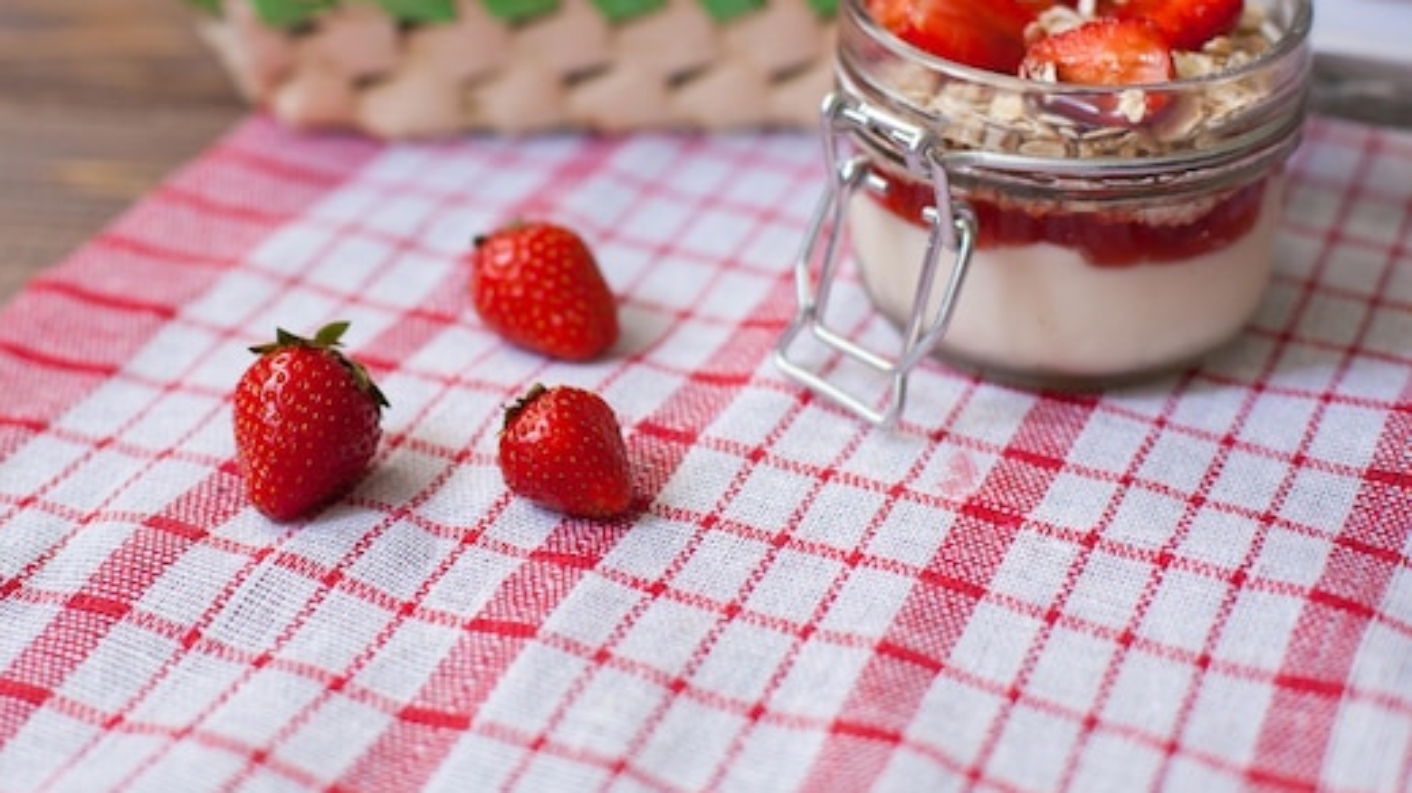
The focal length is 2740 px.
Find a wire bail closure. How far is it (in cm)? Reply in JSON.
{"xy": [832, 243], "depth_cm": 50.7}
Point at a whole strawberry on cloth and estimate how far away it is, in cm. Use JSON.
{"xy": [305, 422], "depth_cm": 47.5}
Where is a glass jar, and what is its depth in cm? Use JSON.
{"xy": [1044, 194], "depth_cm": 47.9}
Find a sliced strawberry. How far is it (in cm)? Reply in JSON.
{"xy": [962, 17], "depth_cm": 48.9}
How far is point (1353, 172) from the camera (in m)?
0.580
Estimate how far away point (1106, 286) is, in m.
0.489
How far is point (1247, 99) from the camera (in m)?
0.479
